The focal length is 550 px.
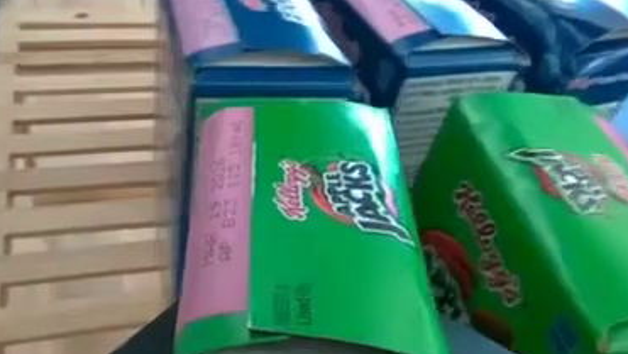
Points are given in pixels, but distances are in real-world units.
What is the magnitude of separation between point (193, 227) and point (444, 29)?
91mm

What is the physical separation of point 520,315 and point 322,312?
0.049 m

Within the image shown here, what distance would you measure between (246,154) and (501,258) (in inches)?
2.10

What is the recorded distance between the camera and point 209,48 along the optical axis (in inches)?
4.86

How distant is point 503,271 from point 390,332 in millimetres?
46

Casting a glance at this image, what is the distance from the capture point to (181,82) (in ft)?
0.416

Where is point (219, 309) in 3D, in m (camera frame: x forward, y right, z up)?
(0.071, -0.013, -0.018)

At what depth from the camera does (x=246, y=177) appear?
0.090 metres

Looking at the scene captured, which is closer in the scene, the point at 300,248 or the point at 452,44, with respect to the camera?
the point at 300,248

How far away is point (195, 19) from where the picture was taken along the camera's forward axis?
0.133m

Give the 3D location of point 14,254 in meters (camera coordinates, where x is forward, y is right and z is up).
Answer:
(0.216, -0.126, -0.032)

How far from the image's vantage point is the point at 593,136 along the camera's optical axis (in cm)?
12.9

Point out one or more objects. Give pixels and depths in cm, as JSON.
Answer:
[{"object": "green cereal box", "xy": [308, 283], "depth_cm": 7.4}]

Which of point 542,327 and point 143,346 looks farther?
point 542,327

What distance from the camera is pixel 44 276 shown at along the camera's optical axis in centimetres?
21.1

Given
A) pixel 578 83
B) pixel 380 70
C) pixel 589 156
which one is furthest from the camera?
pixel 578 83

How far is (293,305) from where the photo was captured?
71mm

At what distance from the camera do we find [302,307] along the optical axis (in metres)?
0.071
